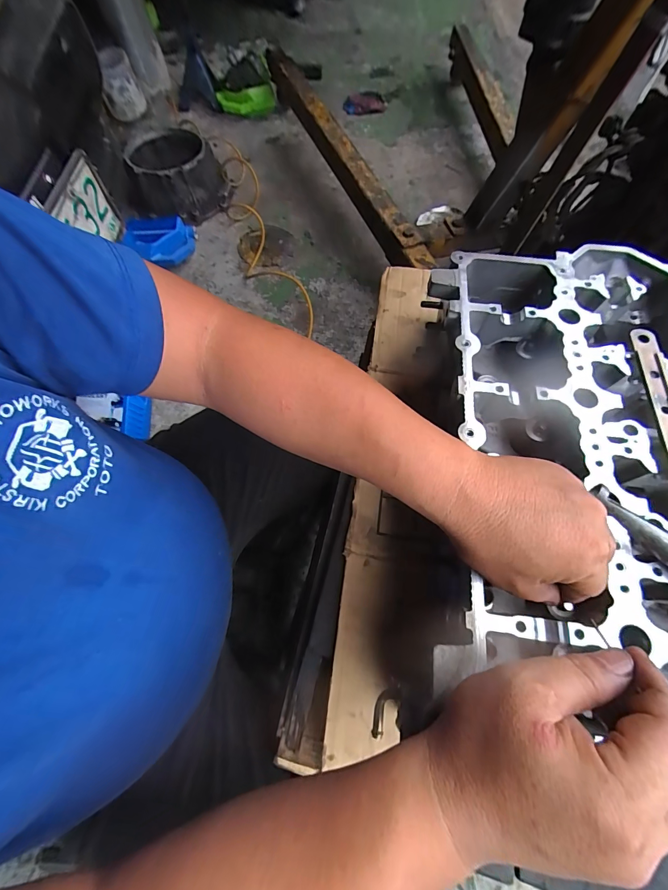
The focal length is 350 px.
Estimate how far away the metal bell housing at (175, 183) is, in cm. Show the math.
Edges: (128, 177), (225, 177)
Actual span: about 32.3 cm
Span in the image = 225 - 128 = 97 px
Distance from the camera = focal length * actual span / span in the image = 350 * 32.3 / 97 = 116.5 cm
